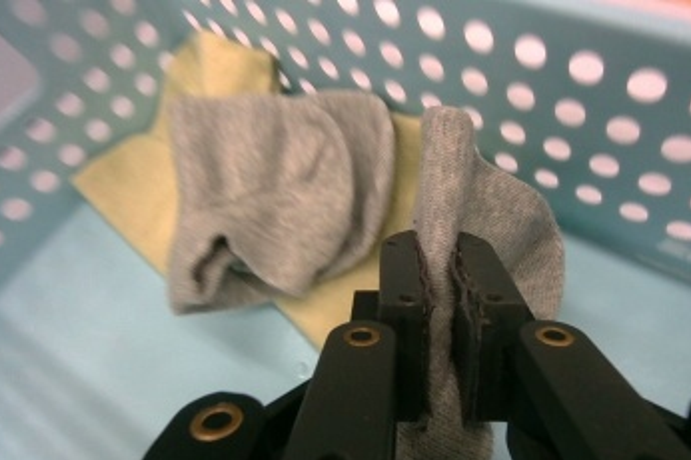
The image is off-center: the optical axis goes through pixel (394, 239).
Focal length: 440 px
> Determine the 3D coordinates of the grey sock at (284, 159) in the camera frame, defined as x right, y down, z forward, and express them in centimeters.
[-4.0, -3.0, 15.9]
